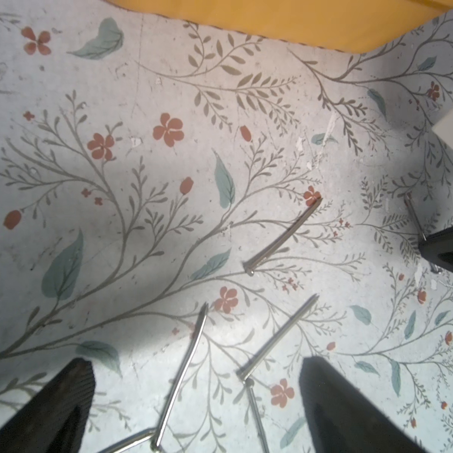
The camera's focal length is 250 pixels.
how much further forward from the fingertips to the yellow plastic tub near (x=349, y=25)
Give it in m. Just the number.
0.114

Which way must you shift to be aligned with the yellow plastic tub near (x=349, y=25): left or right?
right

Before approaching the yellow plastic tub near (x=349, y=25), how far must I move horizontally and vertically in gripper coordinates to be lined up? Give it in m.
0.088 to the right, then 0.118 up

